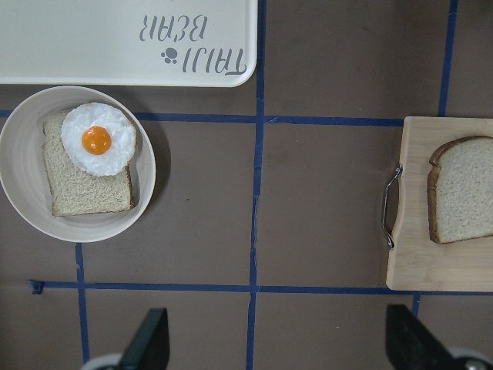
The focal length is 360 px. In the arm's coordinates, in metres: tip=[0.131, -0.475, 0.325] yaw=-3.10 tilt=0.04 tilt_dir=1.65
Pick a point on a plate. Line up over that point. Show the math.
Plate: pixel (23, 173)
Where the gripper would land: (257, 195)
Error right in the picture ≈ -0.307 m
Error up in the picture ≈ 0.035 m
Picture right, in the arm's axes = (cos(yaw), sin(yaw)) = (cos(-3.10), sin(-3.10)) = (-0.999, -0.042)
Picture up, in the arm's axes = (-sin(yaw), cos(yaw)) = (0.042, -0.999)
Move = error right × picture right + error up × picture up = -0.307 × (-0.999, -0.042) + 0.035 × (0.042, -0.999) = (0.308, -0.022) m
New position = tip + move = (0.131, -0.475) + (0.308, -0.022) = (0.439, -0.497) m
Length of the move = √(0.308² + (-0.022)²) = 0.309 m
Lined up to begin with (within 0.02 m)? 0.309 ≥ 0.02, so no
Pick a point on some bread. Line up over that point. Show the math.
Bread: pixel (461, 173)
Where the gripper would land: (257, 195)
Error right in the picture ≈ 0.260 m
Error up in the picture ≈ 0.028 m
Picture right, in the arm's axes = (cos(yaw), sin(yaw)) = (cos(-3.10), sin(-3.10)) = (-0.999, -0.042)
Picture up, in the arm's axes = (-sin(yaw), cos(yaw)) = (0.042, -0.999)
Move = error right × picture right + error up × picture up = 0.260 × (-0.999, -0.042) + 0.028 × (0.042, -0.999) = (-0.259, -0.039) m
New position = tip + move = (0.131, -0.475) + (-0.259, -0.039) = (-0.128, -0.514) m
Length of the move = √((-0.259)² + (-0.039)²) = 0.262 m
Lined up to begin with (within 0.02 m)? 0.262 ≥ 0.02, so no
